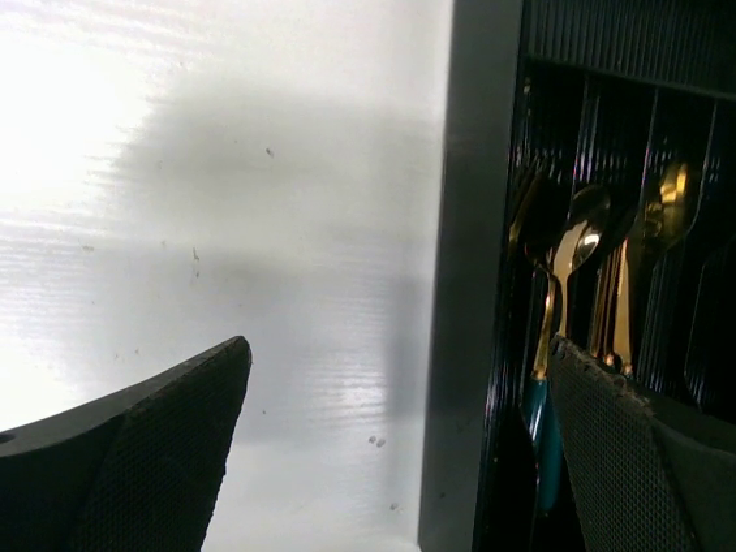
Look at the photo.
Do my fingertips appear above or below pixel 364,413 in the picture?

Above.

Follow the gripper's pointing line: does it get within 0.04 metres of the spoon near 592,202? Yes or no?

No.

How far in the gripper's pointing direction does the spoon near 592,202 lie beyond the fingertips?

4 inches.

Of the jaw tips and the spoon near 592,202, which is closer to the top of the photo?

The spoon near 592,202.

